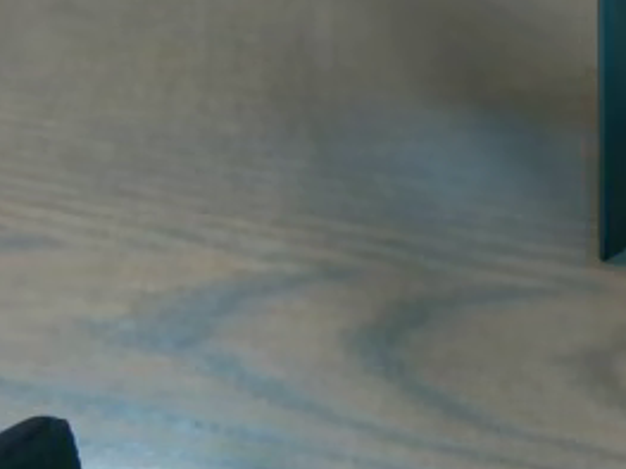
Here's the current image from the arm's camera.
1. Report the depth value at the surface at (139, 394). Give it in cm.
The depth is 36.9 centimeters.
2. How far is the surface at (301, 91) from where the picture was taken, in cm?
40.6 centimeters from the camera.
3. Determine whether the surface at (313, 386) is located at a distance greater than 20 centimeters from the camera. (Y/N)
Y.
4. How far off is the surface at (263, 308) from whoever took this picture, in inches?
The camera is 14.9 inches from the surface at (263, 308).
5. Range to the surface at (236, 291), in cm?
Depth: 38.0 centimeters.
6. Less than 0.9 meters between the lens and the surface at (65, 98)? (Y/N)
Y.
